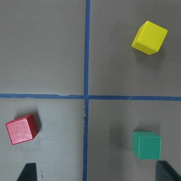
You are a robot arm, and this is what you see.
my fingertips and the yellow block at 149,38: how far apart, in inches? A rough figure will do. Don't use digits.
Answer: Thirteen inches.
Compute the distance along the gripper's forward axis from the finger tips to the green block at 146,145. I need it in inches. A rough figure will do. Don't use digits.
Answer: Ten inches.
How far forward is the red block at 22,129, measured from the fingertips along where the gripper points, in inches? A rough figure will do. Don't use digits.
Answer: Ten inches.
